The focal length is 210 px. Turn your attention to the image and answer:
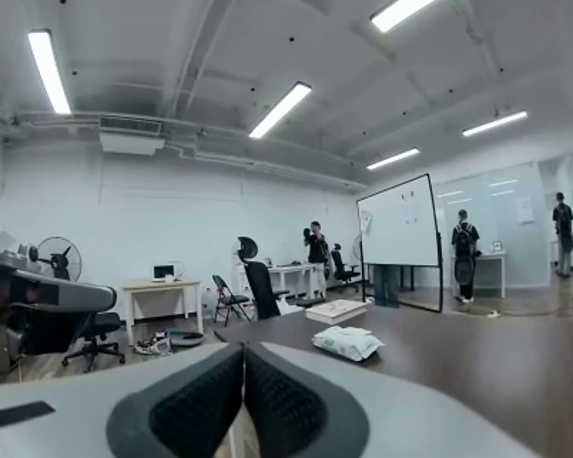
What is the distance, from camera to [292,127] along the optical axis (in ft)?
14.925

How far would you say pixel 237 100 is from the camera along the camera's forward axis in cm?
332.6

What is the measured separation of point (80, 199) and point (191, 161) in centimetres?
207.9

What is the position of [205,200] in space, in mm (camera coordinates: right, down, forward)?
(-1477, -543, 3780)

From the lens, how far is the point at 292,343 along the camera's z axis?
70.5 cm

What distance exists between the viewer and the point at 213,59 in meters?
2.351

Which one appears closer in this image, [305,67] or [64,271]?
[64,271]

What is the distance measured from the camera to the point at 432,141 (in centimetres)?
478.0

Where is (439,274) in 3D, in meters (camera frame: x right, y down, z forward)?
(1.503, 0.420, 1.918)

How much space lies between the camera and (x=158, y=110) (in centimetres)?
284.6

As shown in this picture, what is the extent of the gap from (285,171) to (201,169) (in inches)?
69.41

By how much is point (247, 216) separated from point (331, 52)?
10.291 ft

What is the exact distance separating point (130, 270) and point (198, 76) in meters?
3.055

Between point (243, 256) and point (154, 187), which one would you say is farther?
point (154, 187)

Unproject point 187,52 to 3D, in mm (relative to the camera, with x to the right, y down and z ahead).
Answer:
(-1036, -2061, 1908)

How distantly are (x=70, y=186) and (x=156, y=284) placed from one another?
91.02 inches

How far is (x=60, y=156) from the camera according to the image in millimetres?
2275

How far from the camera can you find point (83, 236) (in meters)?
2.438

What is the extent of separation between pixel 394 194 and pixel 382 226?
418mm

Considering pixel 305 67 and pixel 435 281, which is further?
pixel 435 281

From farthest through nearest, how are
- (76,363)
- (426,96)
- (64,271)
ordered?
(426,96), (64,271), (76,363)

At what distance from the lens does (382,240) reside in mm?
2665

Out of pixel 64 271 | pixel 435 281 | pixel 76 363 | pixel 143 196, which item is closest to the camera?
pixel 76 363
